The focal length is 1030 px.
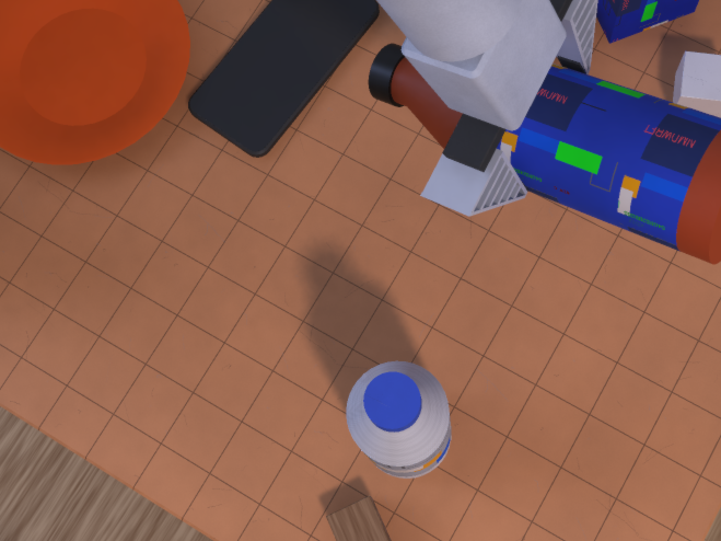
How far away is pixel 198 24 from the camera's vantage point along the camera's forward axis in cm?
76.2

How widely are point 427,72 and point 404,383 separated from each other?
0.629 feet

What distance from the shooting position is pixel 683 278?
67.3cm

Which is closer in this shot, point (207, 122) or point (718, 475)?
point (718, 475)

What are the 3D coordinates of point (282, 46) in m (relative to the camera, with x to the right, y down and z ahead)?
(-0.056, -0.161, 0.741)

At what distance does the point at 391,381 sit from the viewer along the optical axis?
0.536 meters

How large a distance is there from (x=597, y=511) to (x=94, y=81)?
0.462 meters

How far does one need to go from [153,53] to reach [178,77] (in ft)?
0.120

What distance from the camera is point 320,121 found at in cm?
73.1

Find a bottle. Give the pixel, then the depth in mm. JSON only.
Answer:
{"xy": [400, 418], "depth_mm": 530}

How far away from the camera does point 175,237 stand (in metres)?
0.717

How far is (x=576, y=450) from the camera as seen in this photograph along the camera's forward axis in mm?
649

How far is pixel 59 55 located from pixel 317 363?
30.3 centimetres

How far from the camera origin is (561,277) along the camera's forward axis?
0.681m

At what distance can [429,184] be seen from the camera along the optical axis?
439 millimetres

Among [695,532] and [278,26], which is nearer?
[695,532]

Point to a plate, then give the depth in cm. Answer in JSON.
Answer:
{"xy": [76, 59], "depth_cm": 75.9}

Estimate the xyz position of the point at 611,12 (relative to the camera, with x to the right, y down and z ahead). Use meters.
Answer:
(0.171, -0.176, 0.697)

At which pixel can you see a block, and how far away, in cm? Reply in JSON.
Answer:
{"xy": [705, 82], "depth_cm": 67.4}
